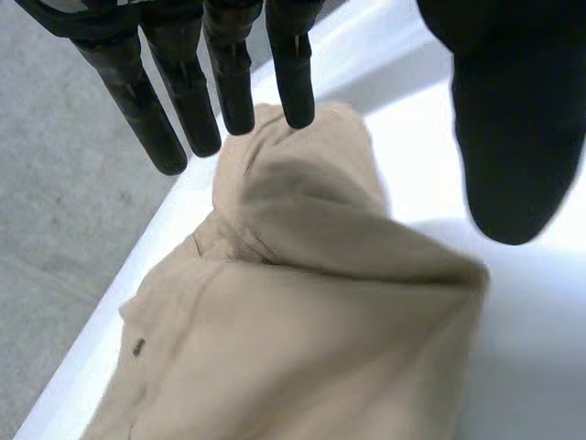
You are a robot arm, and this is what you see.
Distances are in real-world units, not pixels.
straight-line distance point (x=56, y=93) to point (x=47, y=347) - 49.1 cm
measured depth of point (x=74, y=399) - 53.2 cm
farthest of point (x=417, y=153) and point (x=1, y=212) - point (x=1, y=212)
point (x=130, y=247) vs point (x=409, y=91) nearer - point (x=409, y=91)
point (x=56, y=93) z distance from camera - 70.9 cm
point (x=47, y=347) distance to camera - 65.2 cm
